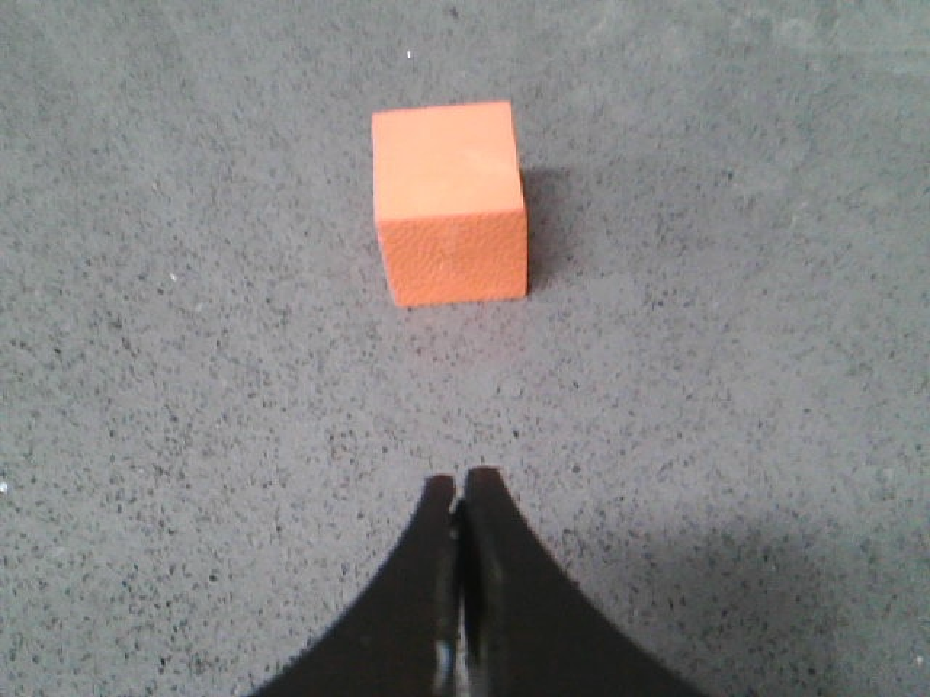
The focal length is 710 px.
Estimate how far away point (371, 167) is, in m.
0.37
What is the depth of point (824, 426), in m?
0.28
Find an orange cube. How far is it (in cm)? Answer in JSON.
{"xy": [451, 211], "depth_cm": 27.2}
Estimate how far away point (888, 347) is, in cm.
29.8
